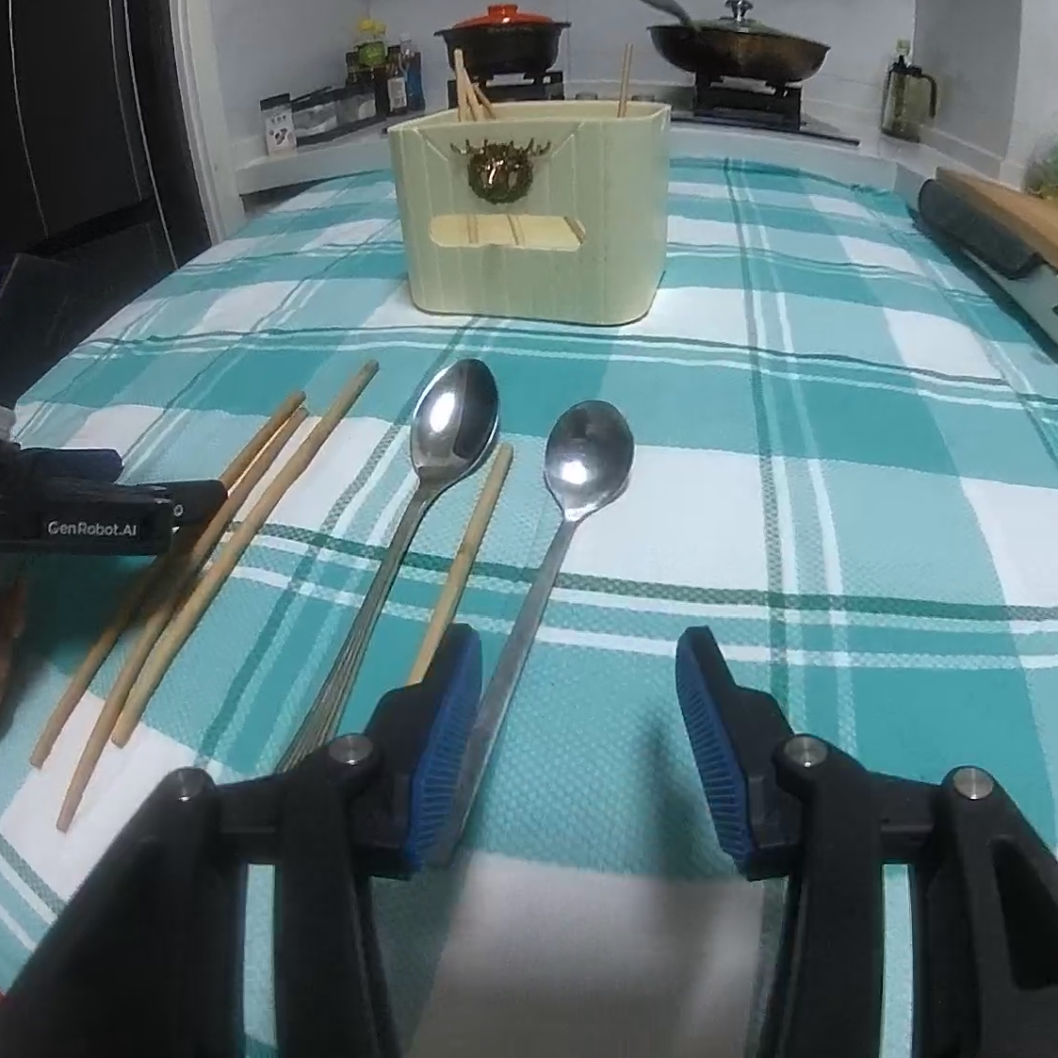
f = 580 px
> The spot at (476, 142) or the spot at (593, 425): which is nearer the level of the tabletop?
The spot at (593, 425).
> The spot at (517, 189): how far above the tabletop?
81 mm.
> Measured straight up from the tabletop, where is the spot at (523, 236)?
52 mm.
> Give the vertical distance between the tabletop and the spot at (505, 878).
0 mm.
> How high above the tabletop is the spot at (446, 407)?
18 mm.
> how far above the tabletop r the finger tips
41 mm.
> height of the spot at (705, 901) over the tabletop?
0 mm.
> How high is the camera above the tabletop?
156 mm.
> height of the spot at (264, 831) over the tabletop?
77 mm.
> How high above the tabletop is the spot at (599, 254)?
44 mm.
